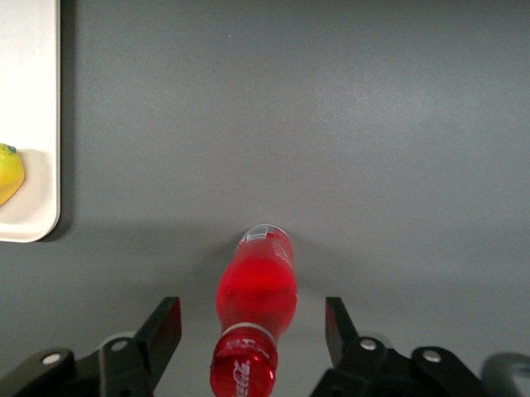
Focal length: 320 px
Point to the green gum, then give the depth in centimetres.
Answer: Not found.
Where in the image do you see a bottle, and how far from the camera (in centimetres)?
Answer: x=252, y=318, 15.2 centimetres
